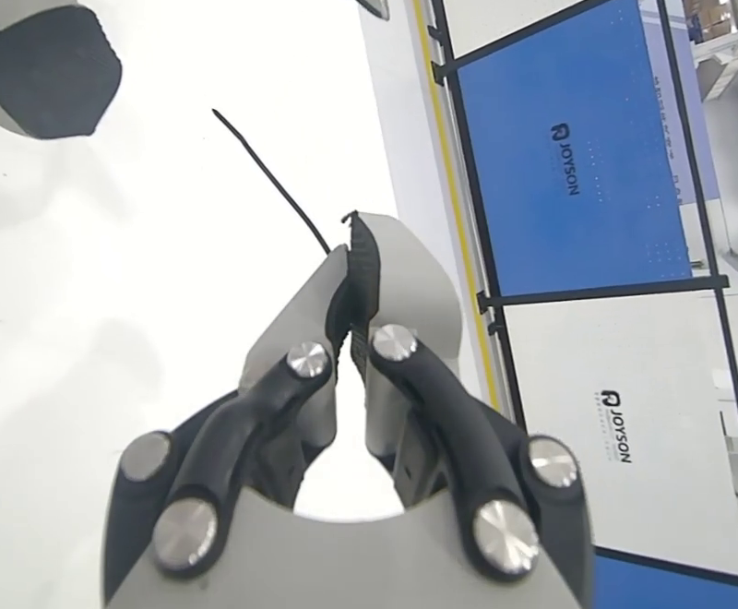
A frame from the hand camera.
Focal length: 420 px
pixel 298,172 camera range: 38.1 centimeters
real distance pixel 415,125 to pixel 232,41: 148.7 centimeters
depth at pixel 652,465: 154.5 centimeters
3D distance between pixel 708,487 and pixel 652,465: 15.5 centimeters
